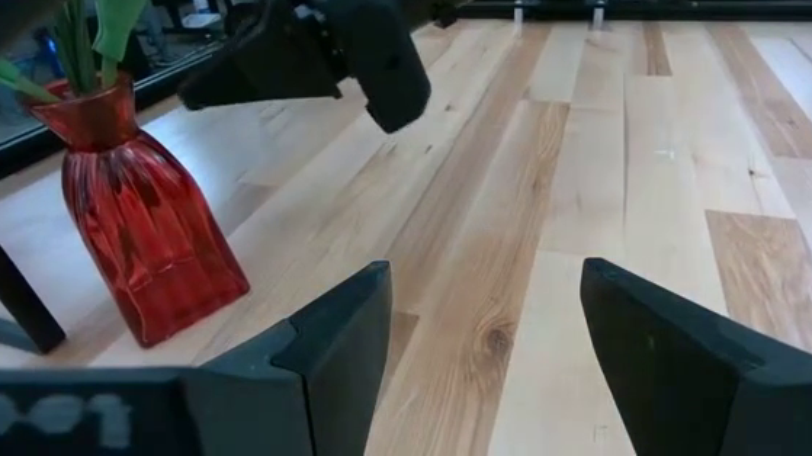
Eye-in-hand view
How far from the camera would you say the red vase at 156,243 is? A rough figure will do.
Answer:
8 inches.
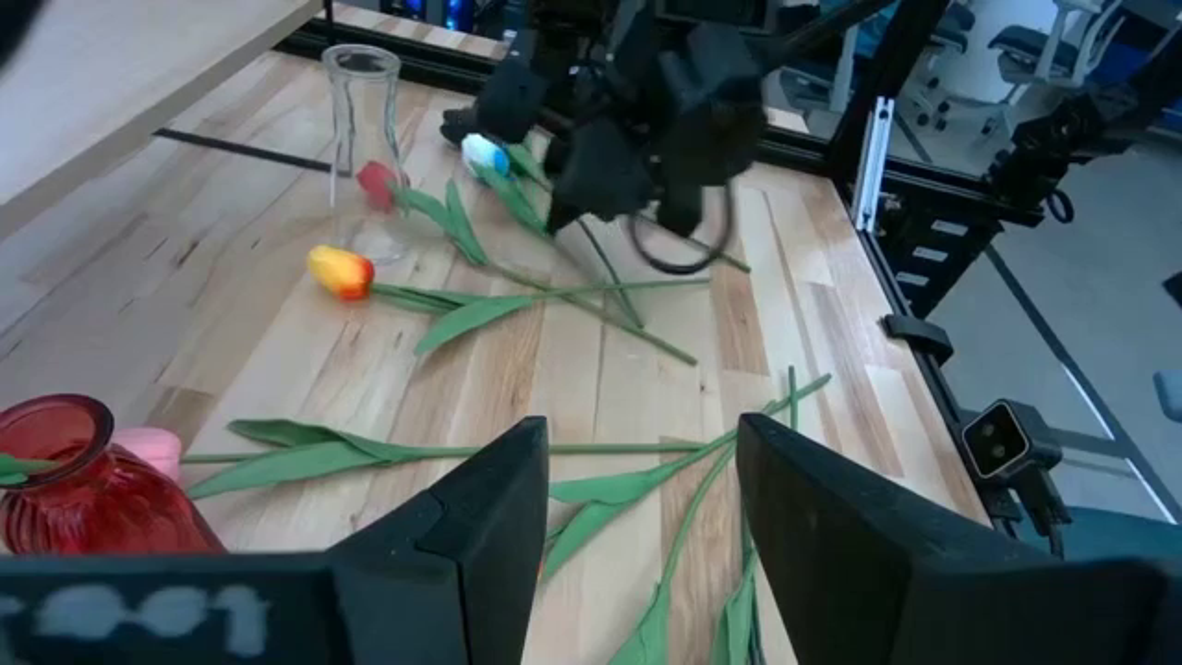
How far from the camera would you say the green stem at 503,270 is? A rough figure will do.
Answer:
19 inches.
